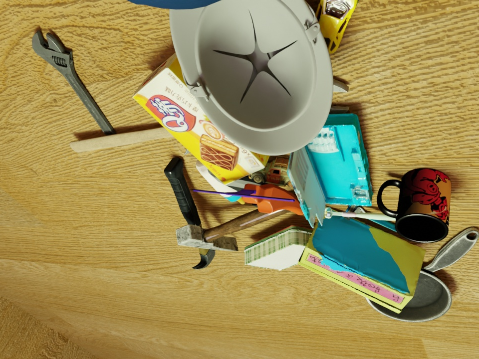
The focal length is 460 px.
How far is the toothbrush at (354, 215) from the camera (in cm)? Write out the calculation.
Edge pixels: (324, 215), (394, 218)
Actual size across the line of sight ≈ 13.5 cm
Size in pixels = √((394 − 324)² + (218 − 215)²) = 70 px
Distance from the camera = focal length × actual size / size in pixels = 460 × 13.5 / 70 = 88.7 cm
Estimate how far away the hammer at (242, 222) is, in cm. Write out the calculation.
Edge pixels: (179, 245), (293, 201)
Actual size across the line of sight ≈ 27.0 cm
Size in pixels = √((293 − 179)² + (245 − 201)²) = 122 px
Distance from the camera = focal length × actual size / size in pixels = 460 × 27.0 / 122 = 101.8 cm
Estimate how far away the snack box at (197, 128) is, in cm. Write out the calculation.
Edge pixels: (151, 73), (246, 176)
Actual size across the line of sight ≈ 23.7 cm
Size in pixels = √((246 − 151)² + (176 − 73)²) = 140 px
Distance from the camera = focal length × actual size / size in pixels = 460 × 23.7 / 140 = 77.9 cm
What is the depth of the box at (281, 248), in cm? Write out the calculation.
Edge pixels: (244, 263), (311, 233)
Actual size across the line of sight ≈ 16.9 cm
Size in pixels = √((311 − 244)² + (263 − 233)²) = 73 px
Distance from the camera = focal length × actual size / size in pixels = 460 × 16.9 / 73 = 106.5 cm
